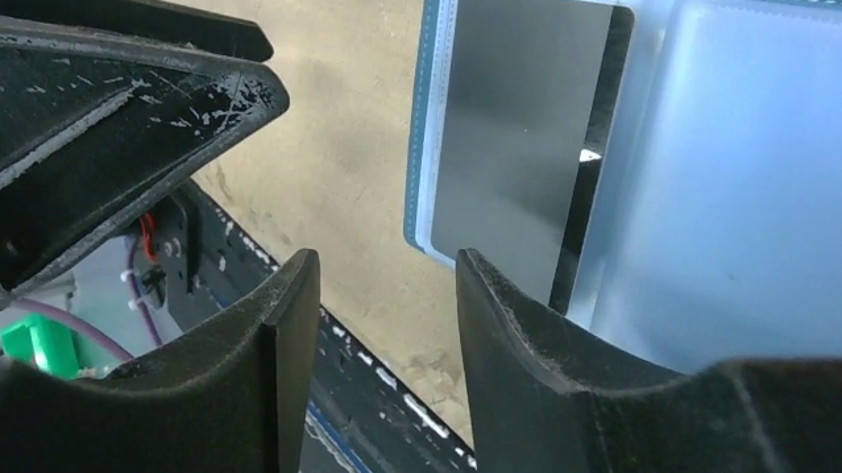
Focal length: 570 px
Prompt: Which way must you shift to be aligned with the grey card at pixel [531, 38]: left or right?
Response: Going by the photo, right.

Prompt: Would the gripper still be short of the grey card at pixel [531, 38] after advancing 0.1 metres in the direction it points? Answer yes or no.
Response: no

